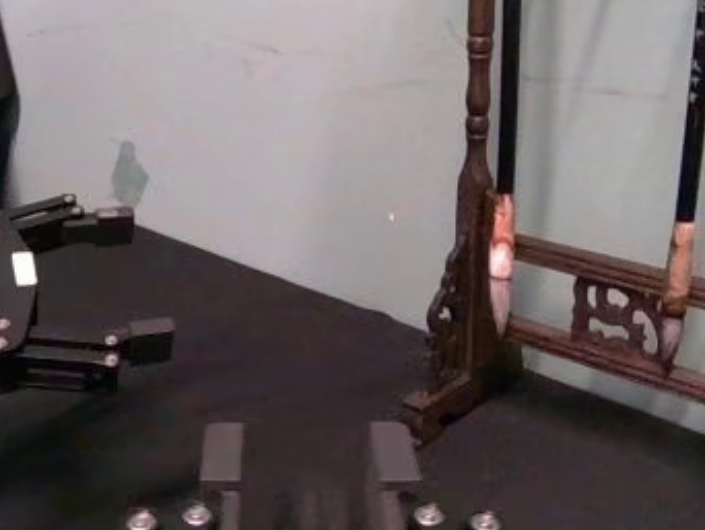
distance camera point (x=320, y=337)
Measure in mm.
553
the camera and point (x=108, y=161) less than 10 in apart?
No.
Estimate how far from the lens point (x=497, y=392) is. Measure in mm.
485
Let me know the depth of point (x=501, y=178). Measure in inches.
15.7
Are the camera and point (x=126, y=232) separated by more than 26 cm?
Yes.
